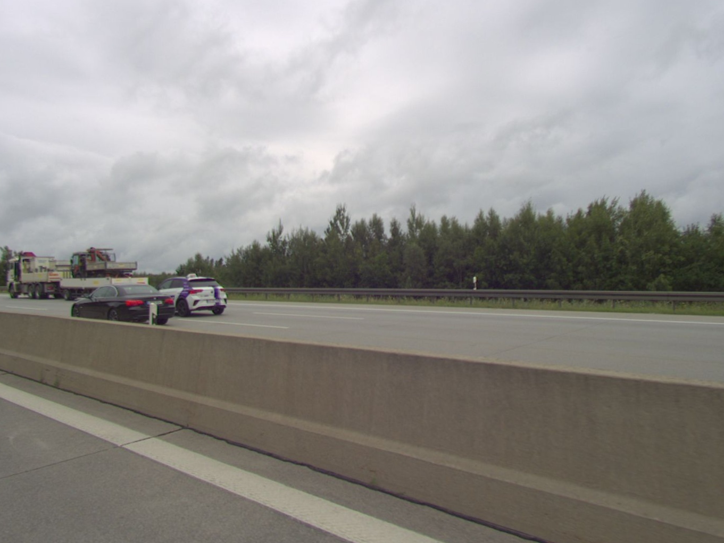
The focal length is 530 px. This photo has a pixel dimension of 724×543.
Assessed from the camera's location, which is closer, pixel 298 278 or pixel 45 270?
pixel 45 270

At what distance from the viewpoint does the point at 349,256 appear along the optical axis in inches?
2941

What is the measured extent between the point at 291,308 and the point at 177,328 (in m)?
12.2

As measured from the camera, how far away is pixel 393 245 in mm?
74505

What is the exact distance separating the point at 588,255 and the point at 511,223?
10.7 m

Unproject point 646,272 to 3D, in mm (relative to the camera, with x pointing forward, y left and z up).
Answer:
(47623, -25512, -89)

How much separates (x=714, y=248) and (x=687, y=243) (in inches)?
82.9

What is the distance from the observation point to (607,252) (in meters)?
51.2

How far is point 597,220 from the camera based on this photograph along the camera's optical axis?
178 ft

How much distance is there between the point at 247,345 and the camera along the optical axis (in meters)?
12.1

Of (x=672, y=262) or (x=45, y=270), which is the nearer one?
(x=45, y=270)

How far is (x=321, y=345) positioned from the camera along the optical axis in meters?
11.7

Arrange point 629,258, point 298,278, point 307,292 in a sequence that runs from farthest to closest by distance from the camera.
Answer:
point 298,278, point 629,258, point 307,292

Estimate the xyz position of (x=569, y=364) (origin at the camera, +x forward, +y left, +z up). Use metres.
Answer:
(8.84, -3.46, -1.50)

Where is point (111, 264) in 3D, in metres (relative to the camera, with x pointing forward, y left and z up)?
(35.18, 16.58, 0.47)

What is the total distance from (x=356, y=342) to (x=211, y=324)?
14.6 ft

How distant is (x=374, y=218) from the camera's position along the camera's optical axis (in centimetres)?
7711

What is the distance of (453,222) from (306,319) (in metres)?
51.9

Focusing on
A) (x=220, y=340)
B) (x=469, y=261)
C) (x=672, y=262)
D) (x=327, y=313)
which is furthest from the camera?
(x=469, y=261)

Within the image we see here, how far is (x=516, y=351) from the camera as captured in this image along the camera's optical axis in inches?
403

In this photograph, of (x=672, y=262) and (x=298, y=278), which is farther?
(x=298, y=278)

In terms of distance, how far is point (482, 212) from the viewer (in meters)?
66.0

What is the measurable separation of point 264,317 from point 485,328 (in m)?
9.14
